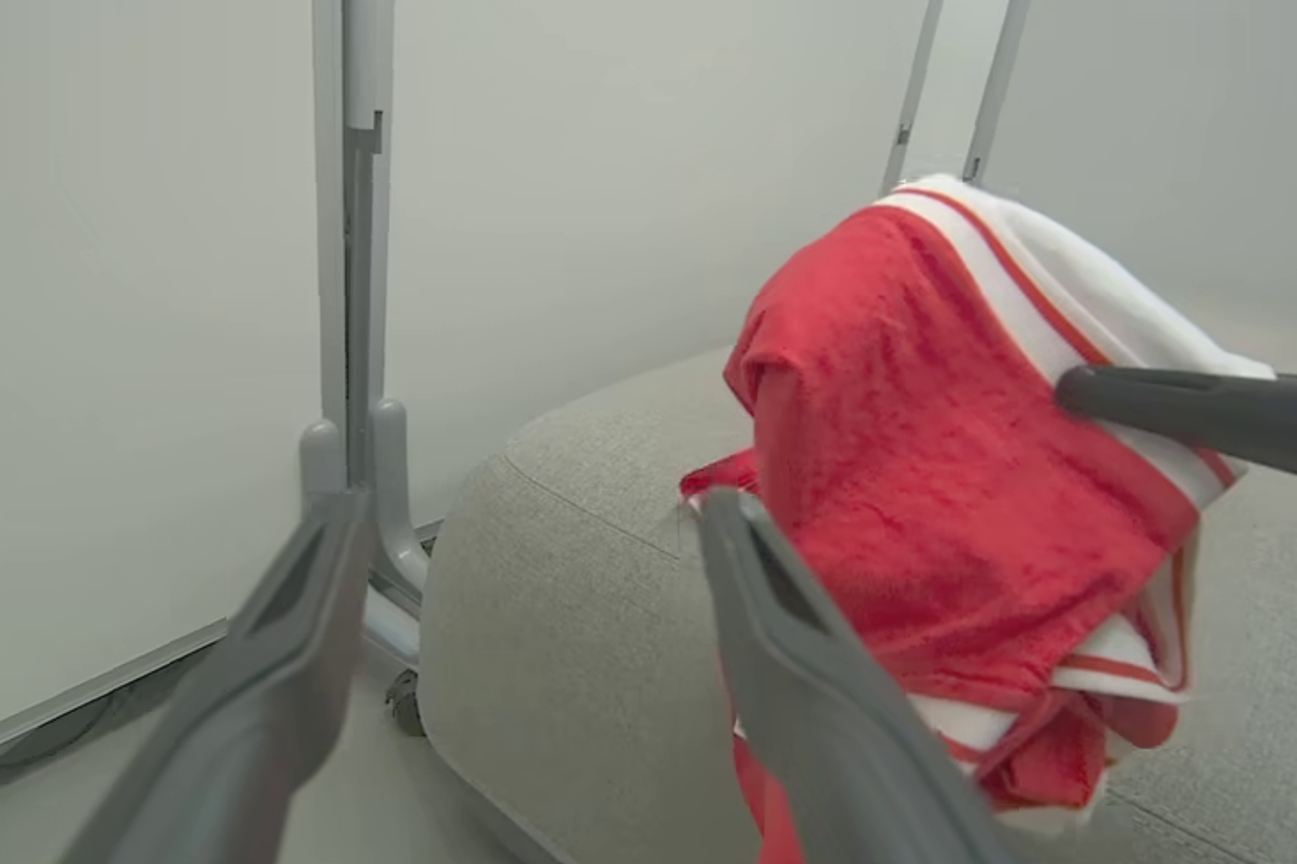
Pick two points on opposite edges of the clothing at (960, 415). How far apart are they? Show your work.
Real size ≈ 12.8 cm
Edge pixels: (799, 253), (1186, 643)
Size in the image = √((1186 - 799)² + (643 - 253)²) = 549 px
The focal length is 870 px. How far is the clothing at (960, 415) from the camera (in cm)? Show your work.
Distance = focal length × real size / size in the image = 870 × 12.8 / 549 = 20.3 cm
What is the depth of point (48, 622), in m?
0.65
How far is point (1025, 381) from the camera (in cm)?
20.1
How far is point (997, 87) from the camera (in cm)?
135.1
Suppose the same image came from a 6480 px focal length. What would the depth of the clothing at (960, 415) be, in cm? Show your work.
Distance = focal length × real size / size in the image = 6480 × 12.8 / 549 = 151.1 cm
